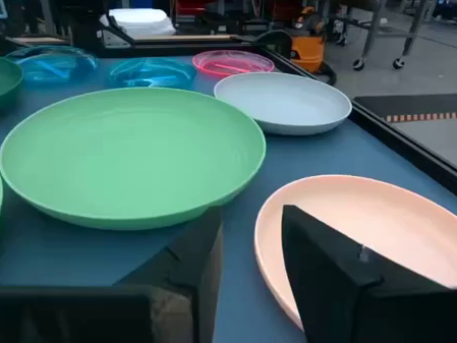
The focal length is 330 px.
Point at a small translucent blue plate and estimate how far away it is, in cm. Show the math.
Position in the image: (143, 72)
Opposite edges: (109, 72), (195, 74)
Size in pixels = sqrt((195 - 109)**2 + (74 - 72)**2) = 86 px
Physical size ~ 14.5 cm
Distance from the camera = focal length * physical size / size in pixels = 330 * 14.5 / 86 = 55.6 cm
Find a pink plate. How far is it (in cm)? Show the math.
Position in the image: (222, 63)
Opposite edges: (193, 63), (273, 63)
Size in pixels = 273 - 193 = 80 px
Physical size ~ 15.8 cm
Distance from the camera = focal length * physical size / size in pixels = 330 * 15.8 / 80 = 65.2 cm
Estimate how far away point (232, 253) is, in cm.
24.8
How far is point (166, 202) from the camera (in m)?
0.282
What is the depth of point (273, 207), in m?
0.276
